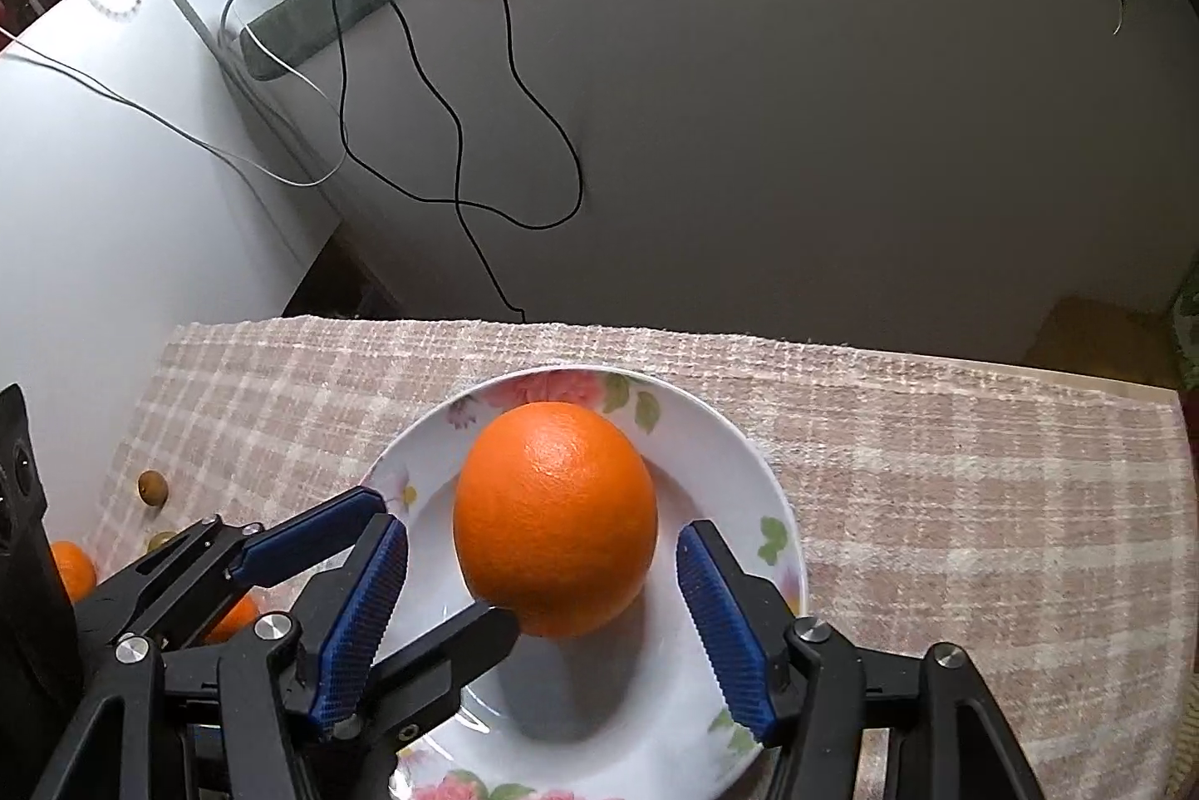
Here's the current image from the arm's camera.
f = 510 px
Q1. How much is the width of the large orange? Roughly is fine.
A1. ~6 cm

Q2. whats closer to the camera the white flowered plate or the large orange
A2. the large orange

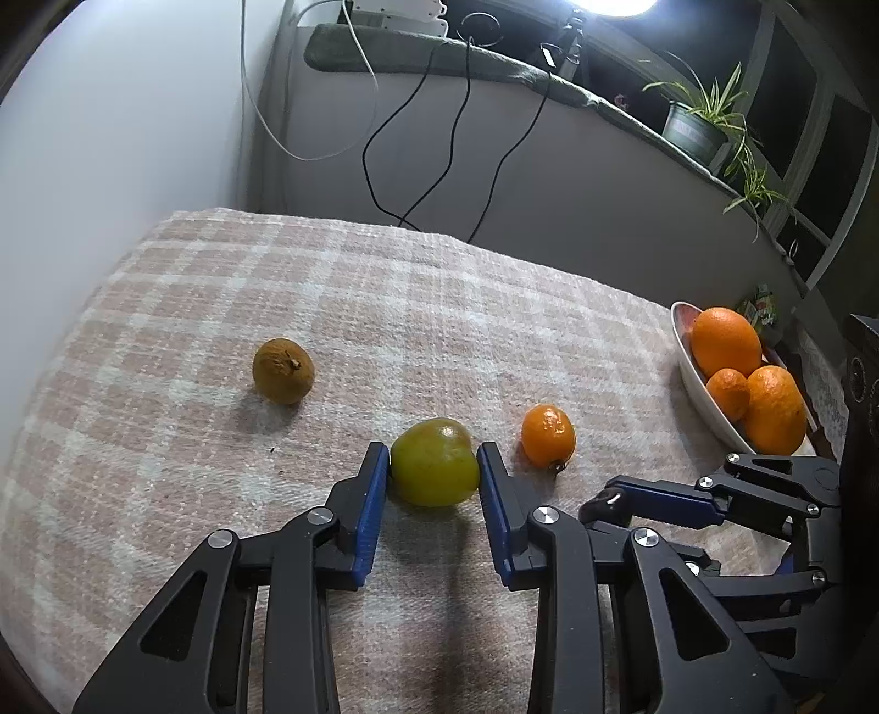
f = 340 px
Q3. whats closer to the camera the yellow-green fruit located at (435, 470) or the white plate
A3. the yellow-green fruit

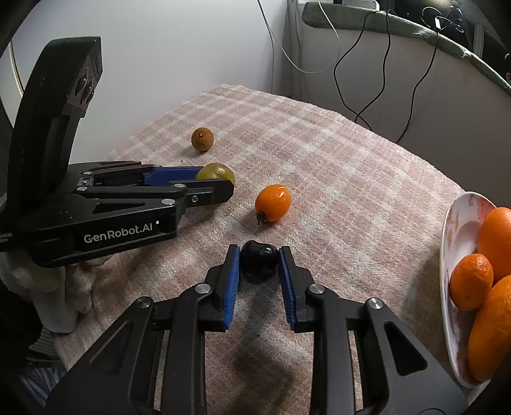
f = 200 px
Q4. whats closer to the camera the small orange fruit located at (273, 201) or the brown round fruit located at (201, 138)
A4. the small orange fruit

